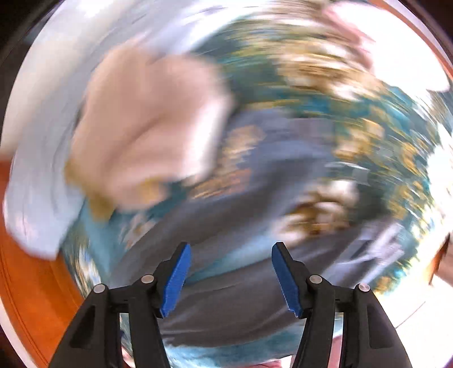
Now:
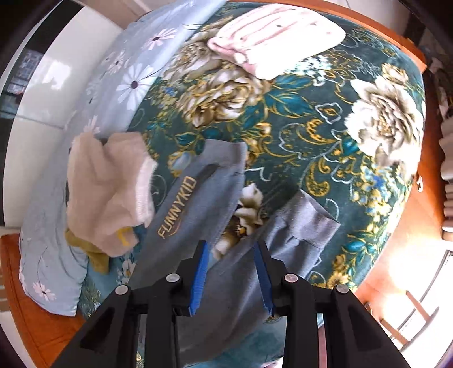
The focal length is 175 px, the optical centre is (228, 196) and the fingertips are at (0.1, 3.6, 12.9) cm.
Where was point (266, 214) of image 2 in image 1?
[354, 219]
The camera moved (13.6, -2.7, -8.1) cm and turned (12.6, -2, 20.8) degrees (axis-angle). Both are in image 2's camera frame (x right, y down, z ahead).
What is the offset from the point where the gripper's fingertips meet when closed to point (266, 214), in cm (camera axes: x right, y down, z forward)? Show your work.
Same point in image 1: (354, 219)
Lens distortion: too large to triangulate
Depth: about 30.2 cm
Right of the camera: about 6.7 cm
Down from the camera: about 3.3 cm
Offset = (right, down, depth) - fingertips = (6.7, 3.3, 30.2) - (0.1, 3.6, 12.9) = (6.6, -0.3, 17.3) cm
Is that point where the fingertips would close? no
